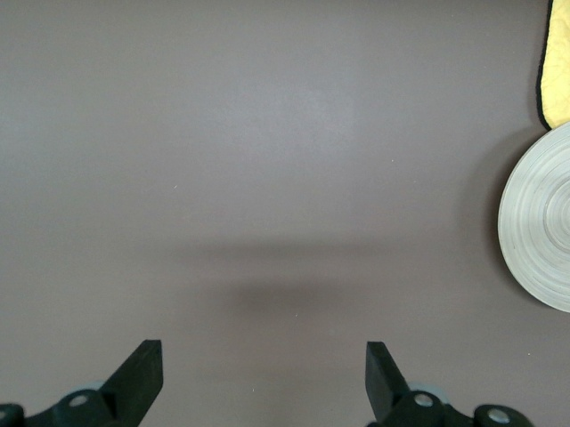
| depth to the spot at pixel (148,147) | 523 millimeters. |
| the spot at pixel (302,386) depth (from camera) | 576 millimeters. |
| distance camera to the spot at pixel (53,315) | 562 millimeters. |
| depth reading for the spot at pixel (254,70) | 506 millimeters. |
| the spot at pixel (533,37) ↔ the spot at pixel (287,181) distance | 411 millimeters. |
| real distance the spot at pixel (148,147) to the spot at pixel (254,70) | 197 millimeters. |
